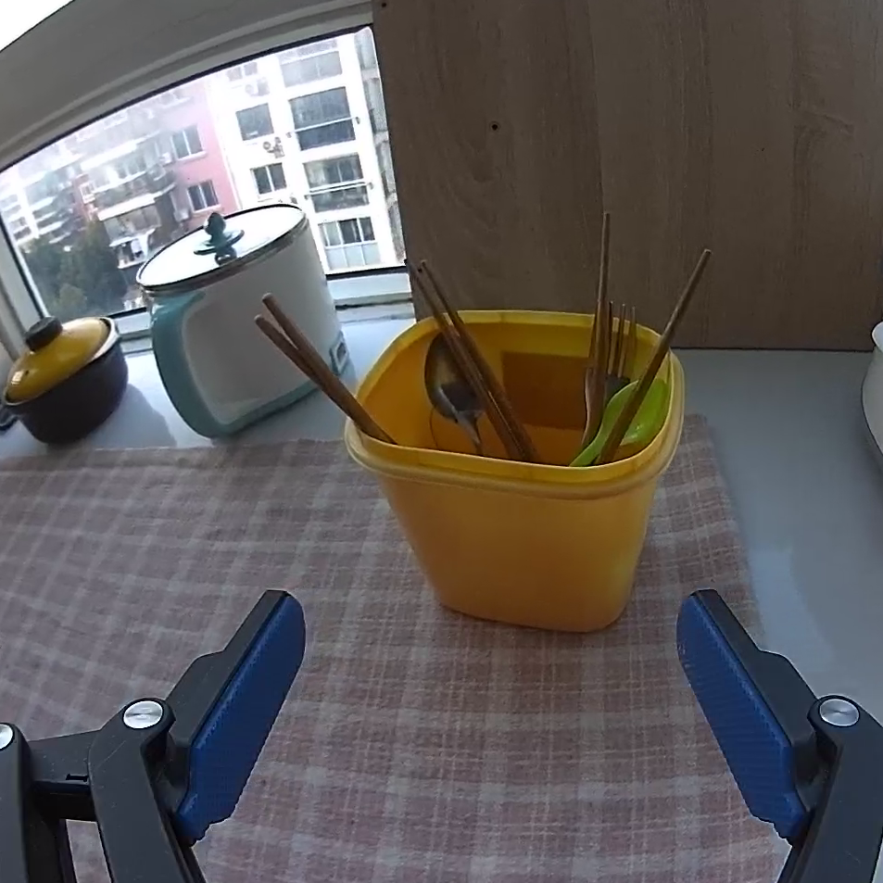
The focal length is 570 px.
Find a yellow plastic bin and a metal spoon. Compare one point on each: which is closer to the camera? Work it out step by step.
Yellow plastic bin: at (530, 545), depth ≈ 24.3 cm
Metal spoon: at (447, 390), depth ≈ 30.6 cm
Comparison: 24.3 < 30.6
Closer to the camera: yellow plastic bin
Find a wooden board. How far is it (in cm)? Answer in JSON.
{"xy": [751, 84], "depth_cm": 35.9}
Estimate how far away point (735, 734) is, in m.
0.083
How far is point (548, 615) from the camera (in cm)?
29.2
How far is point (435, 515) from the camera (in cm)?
24.7
